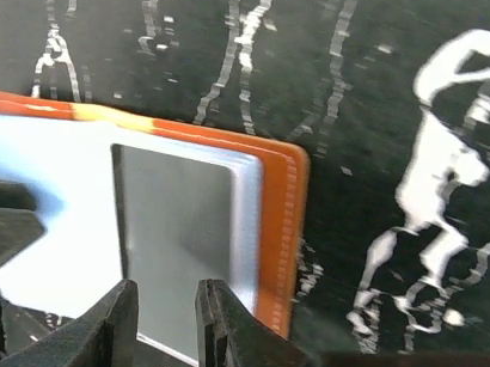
teleop check: sideways distance from claw to the silver-grey card @ <173, 219> in millimeters?
=> 2 mm right
Given the gripper's current pointing direction, how far ahead of the fingertips is the silver-grey card @ <173, 219> in millimeters?
=> 31 mm
